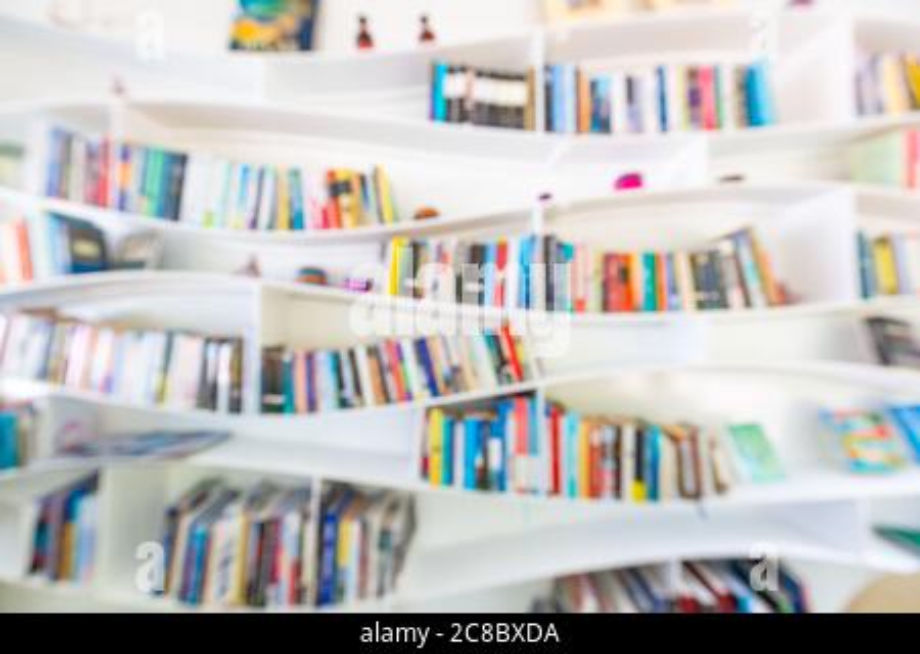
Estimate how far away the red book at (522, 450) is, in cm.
106.2
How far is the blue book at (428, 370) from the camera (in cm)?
106.3
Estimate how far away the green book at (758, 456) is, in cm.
117.7
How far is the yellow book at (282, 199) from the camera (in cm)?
109.8
